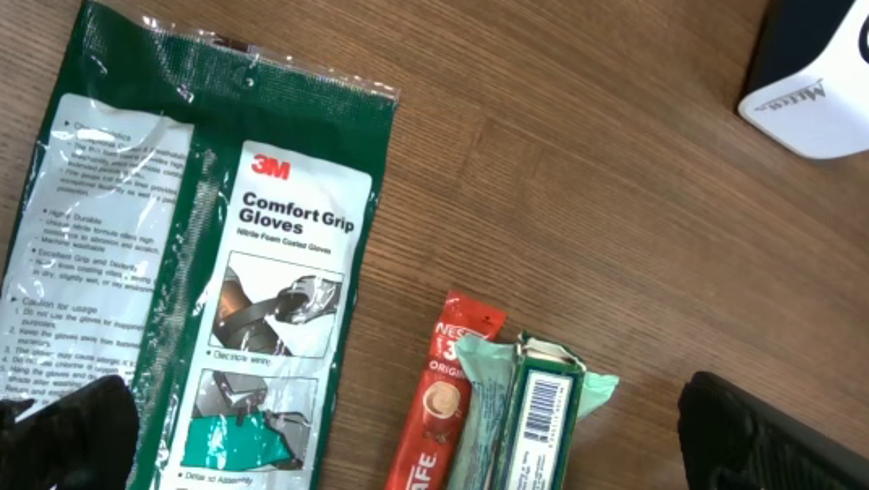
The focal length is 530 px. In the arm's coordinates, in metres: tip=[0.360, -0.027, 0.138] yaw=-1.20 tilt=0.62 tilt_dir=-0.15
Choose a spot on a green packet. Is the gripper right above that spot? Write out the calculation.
Green packet: at (203, 187)
Spot straight below the gripper: (301, 320)
Error right in the picture ≈ -0.040 m
Error up in the picture ≈ 0.054 m
Picture right, in the arm's axes = (cos(yaw), sin(yaw)) = (cos(-1.20), sin(-1.20)) = (0.362, -0.932)
Picture up, in the arm's axes = (-sin(yaw), cos(yaw)) = (0.932, 0.362)
Move = error right × picture right + error up × picture up = -0.040 × (0.362, -0.932) + 0.054 × (0.932, 0.362) = (0.036, 0.057) m
New position = tip + move = (0.360, -0.027) + (0.036, 0.057) = (0.396, 0.030) m
Distance to move = √(0.036² + 0.057²) = 0.067 m
Lined up (within 0.02 m)? 0.067 ≥ 0.02, so no
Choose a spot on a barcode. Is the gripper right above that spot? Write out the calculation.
Barcode: at (545, 388)
Spot straight below the gripper: (301, 320)
Error right in the picture ≈ 0.086 m
Error up in the picture ≈ -0.023 m
Picture right, in the arm's axes = (cos(yaw), sin(yaw)) = (cos(-1.20), sin(-1.20)) = (0.362, -0.932)
Picture up, in the arm's axes = (-sin(yaw), cos(yaw)) = (0.932, 0.362)
Move = error right × picture right + error up × picture up = 0.086 × (0.362, -0.932) + (-0.023) × (0.932, 0.362) = (0.010, -0.088) m
New position = tip + move = (0.360, -0.027) + (0.010, -0.088) = (0.370, -0.115) m
Distance to move = √(0.010² + (-0.088)²) = 0.089 m
Lined up (within 0.02 m)? 0.089 ≥ 0.02, so no
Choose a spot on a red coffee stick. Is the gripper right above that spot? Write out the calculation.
Red coffee stick: at (469, 317)
Spot straight below the gripper: (301, 320)
Error right in the picture ≈ 0.081 m
Error up in the picture ≈ -0.001 m
Picture right, in the arm's axes = (cos(yaw), sin(yaw)) = (cos(-1.20), sin(-1.20)) = (0.362, -0.932)
Picture up, in the arm's axes = (-sin(yaw), cos(yaw)) = (0.932, 0.362)
Move = error right × picture right + error up × picture up = 0.081 × (0.362, -0.932) + (-0.001) × (0.932, 0.362) = (0.028, -0.076) m
New position = tip + move = (0.360, -0.027) + (0.028, -0.076) = (0.388, -0.103) m
Distance to move = √(0.028² + (-0.076)²) = 0.081 m
Lined up (within 0.02 m)? 0.081 ≥ 0.02, so no
